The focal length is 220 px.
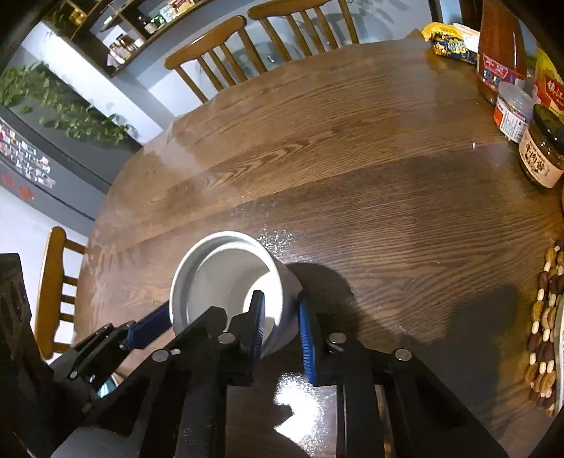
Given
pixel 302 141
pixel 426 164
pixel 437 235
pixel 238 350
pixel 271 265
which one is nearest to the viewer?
pixel 238 350

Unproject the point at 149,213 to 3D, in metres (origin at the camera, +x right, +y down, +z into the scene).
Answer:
(-0.214, -0.045, 0.308)

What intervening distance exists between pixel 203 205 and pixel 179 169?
0.121 m

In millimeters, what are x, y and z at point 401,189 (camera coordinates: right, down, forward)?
(101, -43, 156)

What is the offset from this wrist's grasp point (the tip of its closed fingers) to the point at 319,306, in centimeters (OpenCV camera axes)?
(2.8, 1.2, 2.4)

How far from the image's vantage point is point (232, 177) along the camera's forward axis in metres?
0.246

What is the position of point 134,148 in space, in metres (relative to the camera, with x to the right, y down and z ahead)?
(-0.978, -0.619, 1.123)

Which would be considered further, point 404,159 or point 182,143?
point 182,143

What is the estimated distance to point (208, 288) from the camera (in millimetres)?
152

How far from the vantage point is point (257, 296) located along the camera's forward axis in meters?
0.112

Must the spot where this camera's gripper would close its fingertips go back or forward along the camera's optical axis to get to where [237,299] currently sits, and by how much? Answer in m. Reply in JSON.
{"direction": "forward", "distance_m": 0.038}

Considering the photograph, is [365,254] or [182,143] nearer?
[365,254]

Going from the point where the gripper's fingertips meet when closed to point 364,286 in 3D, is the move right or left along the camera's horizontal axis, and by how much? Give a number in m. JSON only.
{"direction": "right", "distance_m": 0.059}

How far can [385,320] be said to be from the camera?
130mm

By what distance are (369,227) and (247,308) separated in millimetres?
116

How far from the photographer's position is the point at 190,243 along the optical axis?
0.772 ft

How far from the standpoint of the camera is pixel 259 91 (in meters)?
0.311

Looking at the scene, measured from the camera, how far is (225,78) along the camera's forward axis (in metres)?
0.805

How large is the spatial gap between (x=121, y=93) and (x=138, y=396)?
1.404m

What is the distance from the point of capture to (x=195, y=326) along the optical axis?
106mm

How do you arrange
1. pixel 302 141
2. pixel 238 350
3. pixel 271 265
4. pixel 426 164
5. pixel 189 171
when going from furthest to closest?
pixel 189 171, pixel 302 141, pixel 426 164, pixel 271 265, pixel 238 350

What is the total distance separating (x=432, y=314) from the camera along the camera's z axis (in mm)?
116

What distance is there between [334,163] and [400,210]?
3.03 inches

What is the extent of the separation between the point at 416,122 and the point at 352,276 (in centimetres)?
17.5

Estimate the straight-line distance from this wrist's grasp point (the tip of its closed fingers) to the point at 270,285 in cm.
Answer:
3.6

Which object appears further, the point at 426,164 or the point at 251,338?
the point at 426,164

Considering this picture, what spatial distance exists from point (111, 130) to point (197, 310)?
1.418 m
